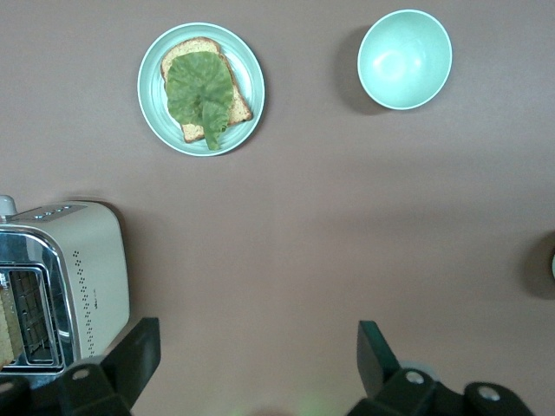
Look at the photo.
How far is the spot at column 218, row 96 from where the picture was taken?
Roughly 516 millimetres.
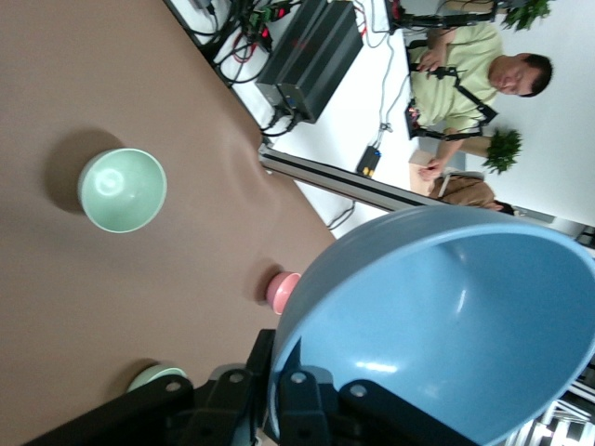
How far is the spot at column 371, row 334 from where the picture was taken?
Roughly 187 millimetres.
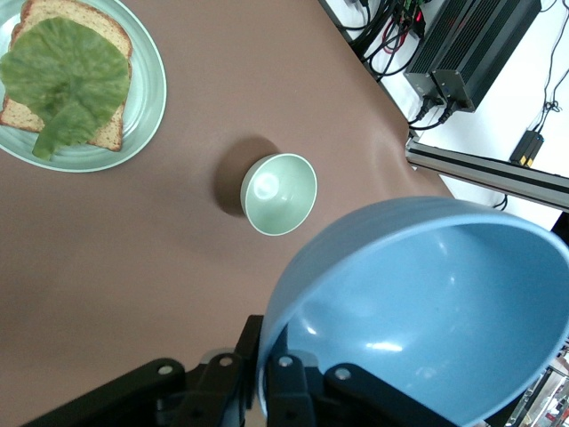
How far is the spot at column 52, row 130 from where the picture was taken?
Roughly 362 millimetres.
